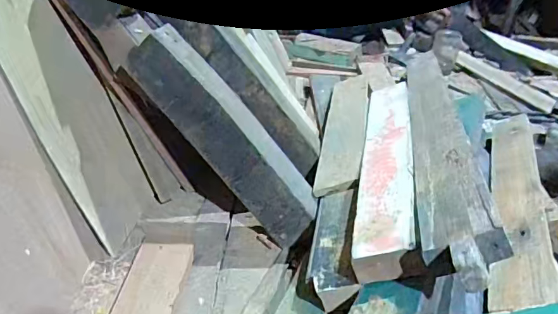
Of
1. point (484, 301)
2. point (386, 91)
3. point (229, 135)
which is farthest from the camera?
point (386, 91)

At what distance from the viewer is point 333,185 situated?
0.91 meters

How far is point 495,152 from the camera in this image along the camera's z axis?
108.2cm

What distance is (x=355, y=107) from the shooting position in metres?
1.24

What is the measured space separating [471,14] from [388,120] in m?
1.25

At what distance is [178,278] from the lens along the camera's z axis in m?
0.82

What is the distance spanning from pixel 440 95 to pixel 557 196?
14.29 inches

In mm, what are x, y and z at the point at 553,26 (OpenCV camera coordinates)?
(1129, -538, 1820)

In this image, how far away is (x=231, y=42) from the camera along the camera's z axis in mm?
975

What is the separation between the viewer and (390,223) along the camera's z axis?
687 mm

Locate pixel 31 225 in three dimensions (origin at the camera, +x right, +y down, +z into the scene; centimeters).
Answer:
(-40.6, 11.3, 72.5)

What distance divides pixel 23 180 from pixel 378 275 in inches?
22.84

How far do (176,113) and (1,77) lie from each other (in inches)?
11.38

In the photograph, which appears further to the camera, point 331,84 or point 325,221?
point 331,84

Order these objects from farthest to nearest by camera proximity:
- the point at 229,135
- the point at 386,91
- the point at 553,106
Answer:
the point at 553,106 > the point at 386,91 > the point at 229,135

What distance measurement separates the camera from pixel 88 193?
855 mm

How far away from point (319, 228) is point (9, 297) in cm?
51.8

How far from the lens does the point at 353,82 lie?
1.44m

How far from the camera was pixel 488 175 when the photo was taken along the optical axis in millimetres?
971

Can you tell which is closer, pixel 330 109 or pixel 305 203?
pixel 305 203

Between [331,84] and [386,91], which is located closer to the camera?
[386,91]

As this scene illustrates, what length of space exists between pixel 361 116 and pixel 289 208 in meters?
0.40

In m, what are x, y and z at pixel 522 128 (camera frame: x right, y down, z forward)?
(0.614, -0.073, 1.114)
